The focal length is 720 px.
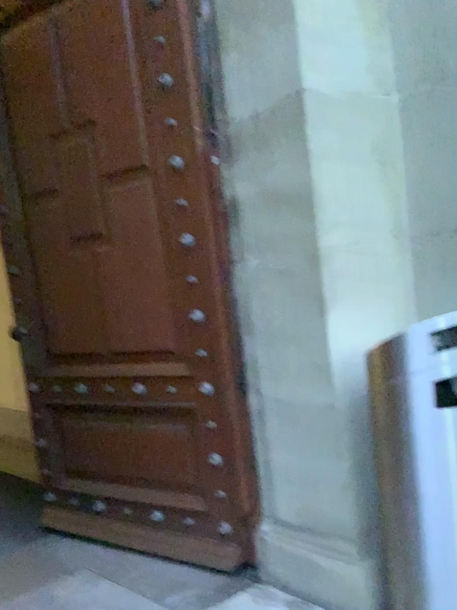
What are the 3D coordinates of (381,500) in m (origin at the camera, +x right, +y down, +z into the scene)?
(0.50, 0.64, 2.36)

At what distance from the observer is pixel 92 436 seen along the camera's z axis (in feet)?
11.5

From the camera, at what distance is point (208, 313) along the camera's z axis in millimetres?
2909

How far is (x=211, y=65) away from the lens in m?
2.76

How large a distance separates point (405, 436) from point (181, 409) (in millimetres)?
1195

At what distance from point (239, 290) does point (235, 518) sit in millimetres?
947

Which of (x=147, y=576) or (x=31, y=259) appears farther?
(x=31, y=259)

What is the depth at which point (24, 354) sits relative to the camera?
12.4ft

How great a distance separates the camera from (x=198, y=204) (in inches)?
113

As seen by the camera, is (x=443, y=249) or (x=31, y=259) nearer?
(x=443, y=249)

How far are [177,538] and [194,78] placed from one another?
6.35 ft

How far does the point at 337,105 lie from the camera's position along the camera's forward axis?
2.46m

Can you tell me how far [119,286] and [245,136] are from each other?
0.97 meters

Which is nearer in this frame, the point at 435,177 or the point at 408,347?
the point at 408,347

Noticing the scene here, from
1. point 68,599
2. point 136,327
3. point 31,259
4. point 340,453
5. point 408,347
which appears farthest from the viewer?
point 31,259

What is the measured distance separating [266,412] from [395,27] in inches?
57.6

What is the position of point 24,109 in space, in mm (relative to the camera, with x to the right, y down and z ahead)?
(-981, -937, 3509)

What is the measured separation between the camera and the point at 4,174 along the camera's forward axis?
144 inches

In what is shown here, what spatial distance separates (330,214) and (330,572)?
4.04 ft

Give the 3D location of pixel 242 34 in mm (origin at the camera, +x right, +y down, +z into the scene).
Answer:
(47, -943, 2592)

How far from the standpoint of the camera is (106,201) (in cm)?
322

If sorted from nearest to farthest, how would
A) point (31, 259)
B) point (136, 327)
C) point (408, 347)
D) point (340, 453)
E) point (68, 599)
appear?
point (408, 347)
point (340, 453)
point (68, 599)
point (136, 327)
point (31, 259)

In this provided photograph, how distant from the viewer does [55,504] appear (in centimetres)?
369
